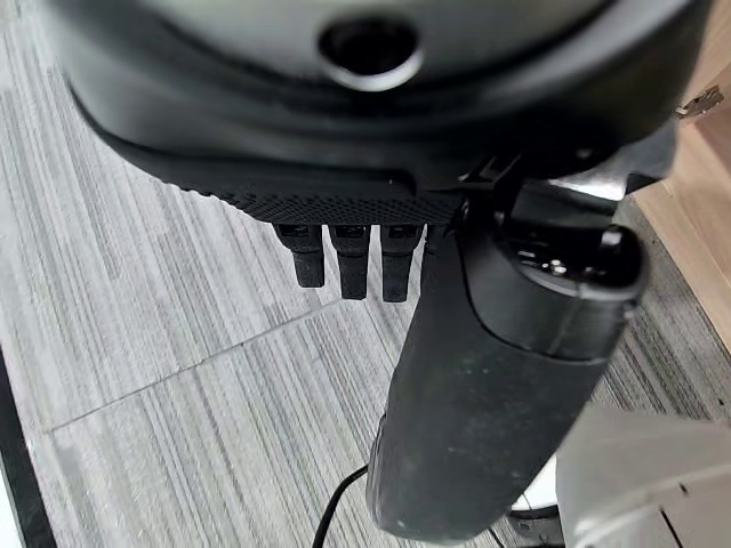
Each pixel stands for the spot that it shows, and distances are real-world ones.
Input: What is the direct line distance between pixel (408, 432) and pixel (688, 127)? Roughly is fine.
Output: 697 mm
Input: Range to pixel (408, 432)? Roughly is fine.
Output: 81 mm
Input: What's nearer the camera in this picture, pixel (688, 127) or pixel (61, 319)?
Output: pixel (688, 127)
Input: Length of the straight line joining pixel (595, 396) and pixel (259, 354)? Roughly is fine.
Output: 556 mm
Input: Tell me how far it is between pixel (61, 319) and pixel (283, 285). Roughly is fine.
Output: 425 mm
